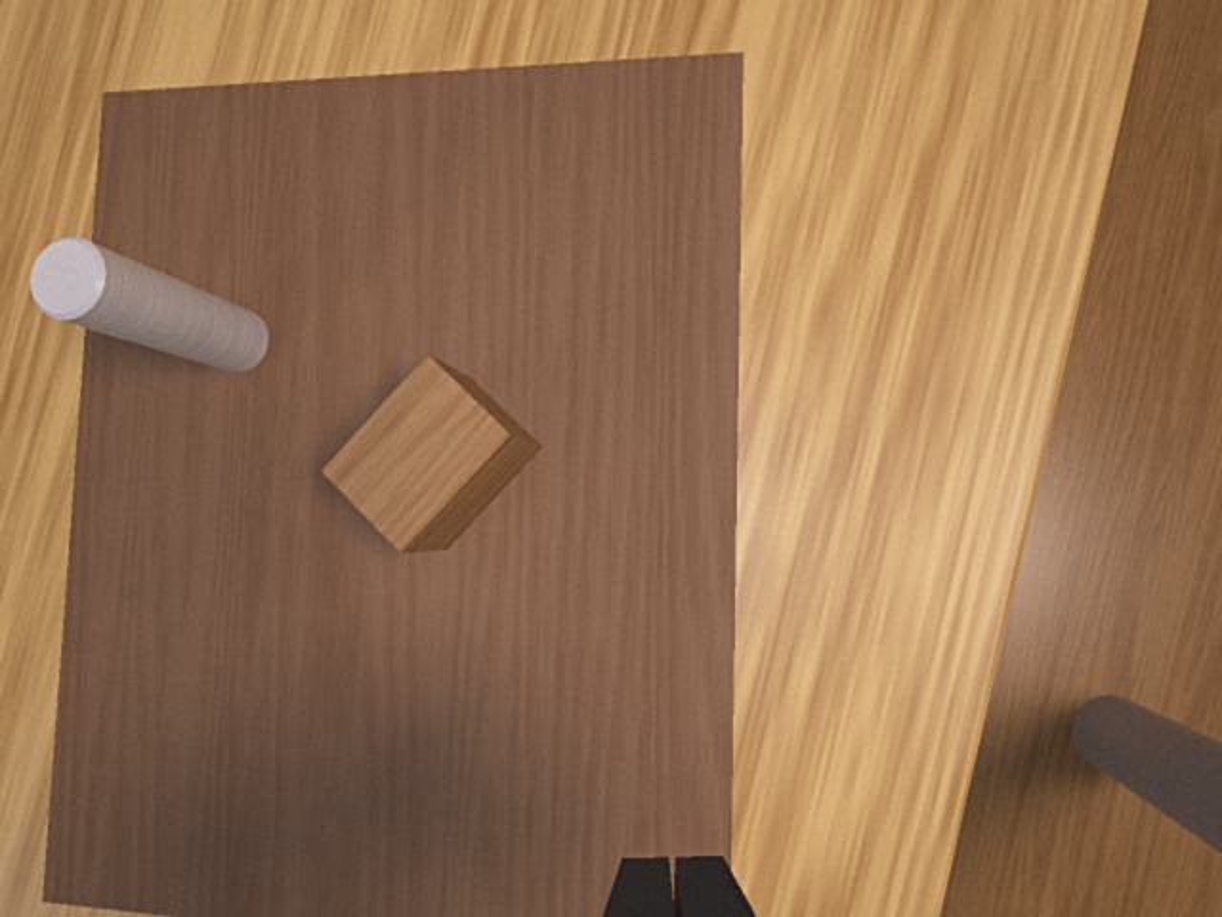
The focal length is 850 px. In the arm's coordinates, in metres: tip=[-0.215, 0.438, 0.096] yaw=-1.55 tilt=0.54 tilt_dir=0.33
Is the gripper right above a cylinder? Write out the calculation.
Cylinder: pixel (144, 306)
Spot straight below the gripper: (714, 688)
Gap right in the image ≈ -0.159 m
Gap up in the image ≈ 0.119 m
Image right, in the arm's axes = (cos(yaw), sin(yaw)) = (cos(-1.55), sin(-1.55)) = (0.021, -1.000)
Image up, in the arm's axes = (-sin(yaw), cos(yaw)) = (1.000, 0.021)
Move = gap right × image right + gap up × image up = -0.159 × (0.021, -1.000) + 0.119 × (1.000, 0.021) = (0.116, 0.161) m
Target = tip + move = (-0.215, 0.438) + (0.116, 0.161) = (-0.099, 0.599) m
Distance to move = √(0.116² + 0.161²) = 0.198 m
Lined up (within 0.02 m)? 0.198 ≥ 0.02, so no
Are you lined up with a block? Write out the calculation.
Block: pixel (430, 459)
Spot straight below the gripper: (714, 688)
Gap right in the image ≈ -0.080 m
Gap up in the image ≈ 0.074 m
Image right, in the arm's axes = (cos(yaw), sin(yaw)) = (cos(-1.55), sin(-1.55)) = (0.021, -1.000)
Image up, in the arm's axes = (-sin(yaw), cos(yaw)) = (1.000, 0.021)
Move = gap right × image right + gap up × image up = -0.080 × (0.021, -1.000) + 0.074 × (1.000, 0.021) = (0.072, 0.082) m
Target = tip + move = (-0.215, 0.438) + (0.072, 0.082) = (-0.143, 0.520) m
Distance to move = √(0.072² + 0.082²) = 0.109 m
Lined up (within 0.02 m)? 0.109 ≥ 0.02, so no
